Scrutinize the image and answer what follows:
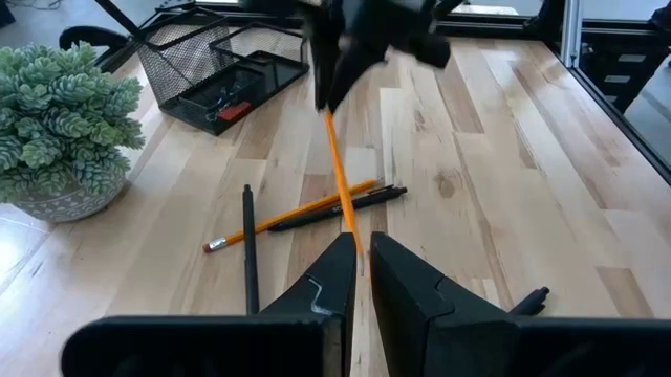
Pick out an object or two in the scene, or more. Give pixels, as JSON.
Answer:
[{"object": "orange pencil", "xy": [338, 167]}]

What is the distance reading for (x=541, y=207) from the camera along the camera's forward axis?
344 mm

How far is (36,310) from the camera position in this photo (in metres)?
0.256

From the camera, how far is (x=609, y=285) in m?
0.284

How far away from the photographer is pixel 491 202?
0.347 m

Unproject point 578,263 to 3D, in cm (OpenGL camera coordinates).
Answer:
(21.4, -6.4, -29.9)

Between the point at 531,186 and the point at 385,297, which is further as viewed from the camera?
the point at 531,186

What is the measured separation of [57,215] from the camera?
0.974 feet

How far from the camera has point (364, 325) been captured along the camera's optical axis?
0.256m

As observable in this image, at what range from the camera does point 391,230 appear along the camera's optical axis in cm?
31.8

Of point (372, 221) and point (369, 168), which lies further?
point (369, 168)

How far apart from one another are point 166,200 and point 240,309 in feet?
0.481

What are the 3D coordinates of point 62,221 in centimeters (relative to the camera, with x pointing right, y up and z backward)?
(-25.1, -2.7, -30.6)

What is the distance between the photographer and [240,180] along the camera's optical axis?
359 millimetres

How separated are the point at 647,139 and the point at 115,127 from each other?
0.605 m

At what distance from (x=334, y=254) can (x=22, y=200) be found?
0.306m

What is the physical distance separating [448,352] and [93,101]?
32.8 cm

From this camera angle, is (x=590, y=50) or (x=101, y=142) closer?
(x=101, y=142)
